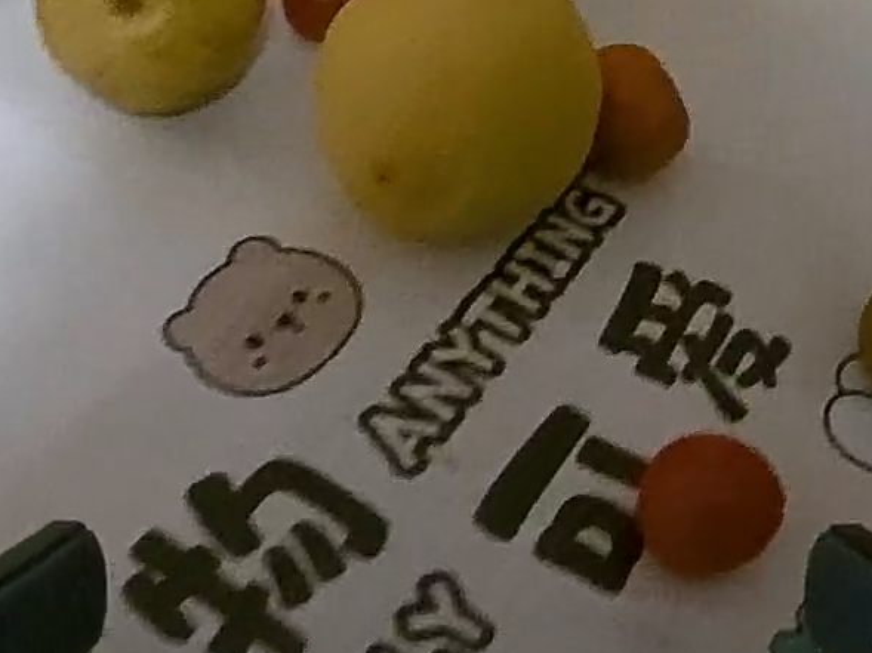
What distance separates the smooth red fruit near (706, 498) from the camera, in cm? Approximately 17.5 cm.
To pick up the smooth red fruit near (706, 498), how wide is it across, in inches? Approximately 1.0 in.
